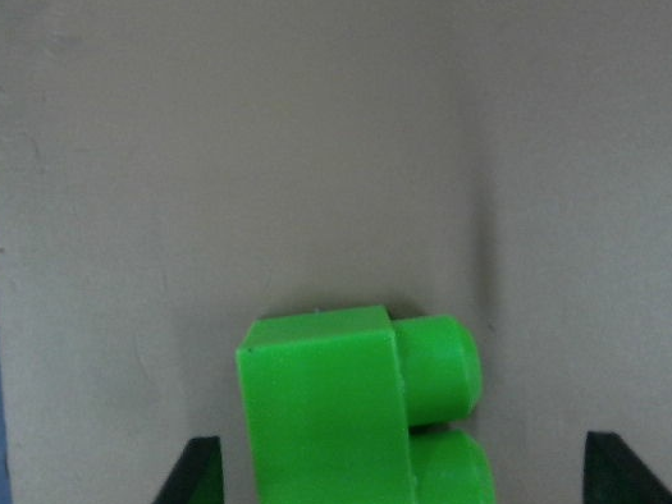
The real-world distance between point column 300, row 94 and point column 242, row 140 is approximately 21 mm.
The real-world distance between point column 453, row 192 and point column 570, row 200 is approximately 33 mm.
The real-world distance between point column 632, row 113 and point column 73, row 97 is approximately 156 mm.
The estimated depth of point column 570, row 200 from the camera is 167 mm.
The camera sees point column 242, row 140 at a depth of 167 mm.
